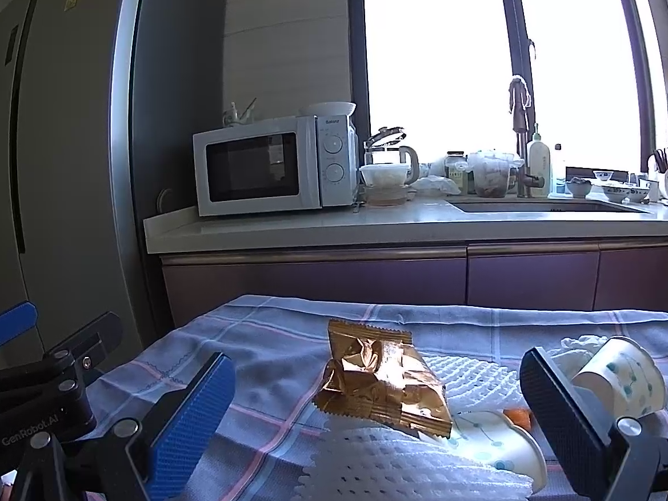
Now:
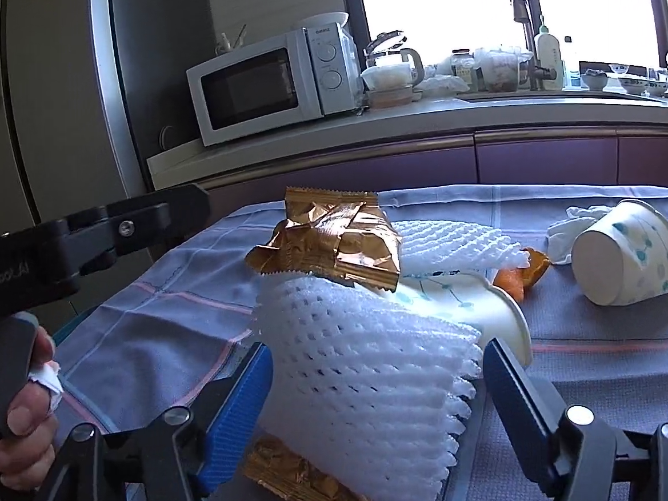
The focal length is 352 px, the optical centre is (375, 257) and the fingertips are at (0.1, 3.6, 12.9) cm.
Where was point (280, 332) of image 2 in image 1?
[355, 472]
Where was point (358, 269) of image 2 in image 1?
[419, 419]
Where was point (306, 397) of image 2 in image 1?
out of view
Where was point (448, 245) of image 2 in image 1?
[478, 392]
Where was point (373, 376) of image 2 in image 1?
out of view
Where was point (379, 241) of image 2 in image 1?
[433, 393]
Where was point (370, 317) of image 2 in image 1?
[452, 471]
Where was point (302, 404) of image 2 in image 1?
out of view
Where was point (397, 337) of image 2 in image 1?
[477, 486]
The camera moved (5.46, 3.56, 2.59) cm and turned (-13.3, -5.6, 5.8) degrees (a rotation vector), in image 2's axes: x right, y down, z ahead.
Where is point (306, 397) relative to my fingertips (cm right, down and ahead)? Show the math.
Match in image 1: out of view, so can't triangulate
Estimated depth ≈ 11.7 cm
Right of the camera ≈ -2.5 cm
Down from the camera ≈ 5.0 cm
Offset = (right, down, depth) - fingertips = (-2.5, 5.0, 11.7) - (0.1, 3.6, 12.9) = (-2.6, 1.4, -1.2) cm
Would the fingertips close on that exact spot? maybe
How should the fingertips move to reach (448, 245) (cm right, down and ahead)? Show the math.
Match in image 1: (478, 392)
Lens distortion: too large to triangulate
Estimated depth ≈ 19.2 cm
Right of the camera = (x - centre x) · depth / focal length = (448 - 375) · 19.2 / 352 = 4.0 cm
Down from the camera = (y - centre y) · depth / focal length = (245 - 257) · 19.2 / 352 = -0.7 cm
Offset = (right, down, depth) - fingertips = (4.0, -0.7, 19.2) - (0.1, 3.6, 12.9) = (3.9, -4.3, 6.3) cm
Would the fingertips close on that exact spot? no
